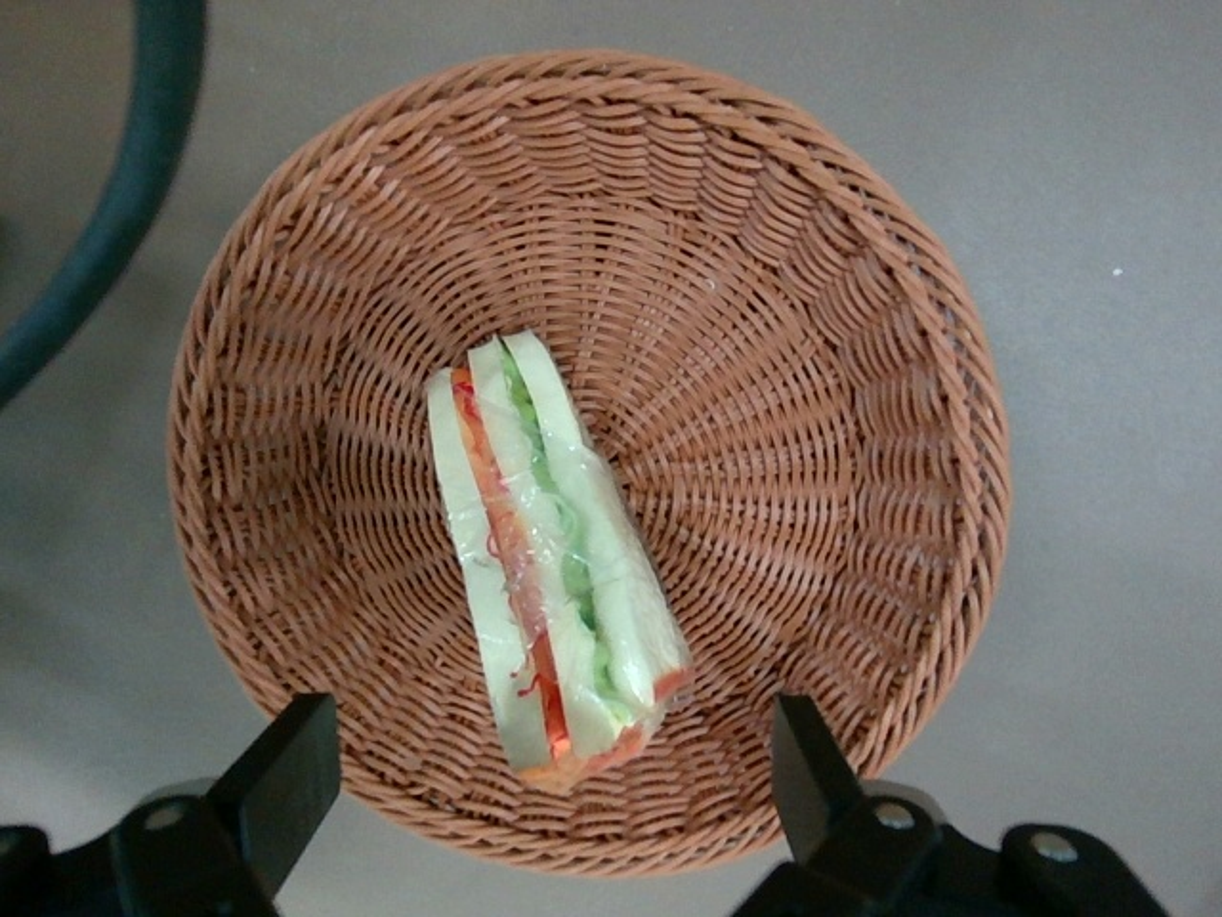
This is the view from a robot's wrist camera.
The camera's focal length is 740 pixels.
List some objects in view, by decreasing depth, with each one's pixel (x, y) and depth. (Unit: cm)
brown wicker basket: [787, 381], 27.5 cm
wrapped sandwich: [585, 656], 19.7 cm

